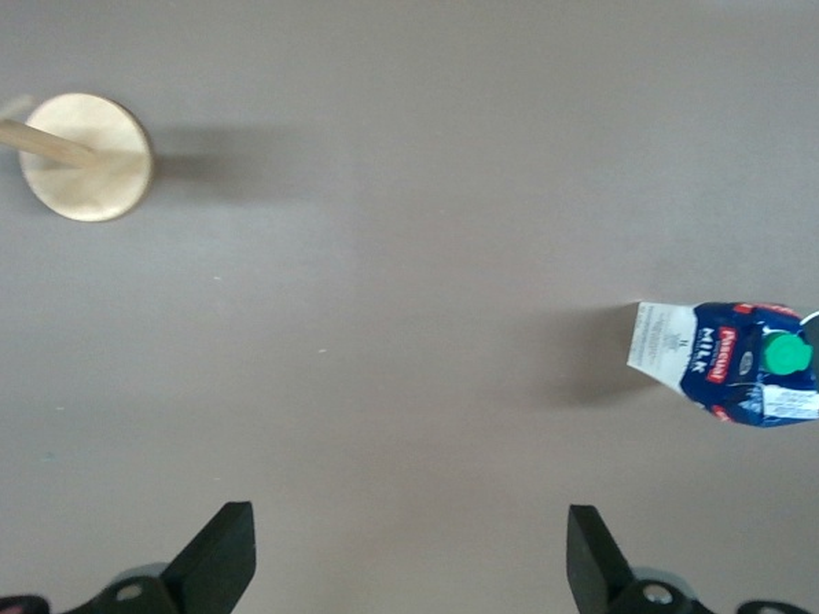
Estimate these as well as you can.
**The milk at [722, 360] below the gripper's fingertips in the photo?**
no

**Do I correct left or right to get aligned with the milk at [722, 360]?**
right

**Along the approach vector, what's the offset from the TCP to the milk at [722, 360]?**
26.2 cm

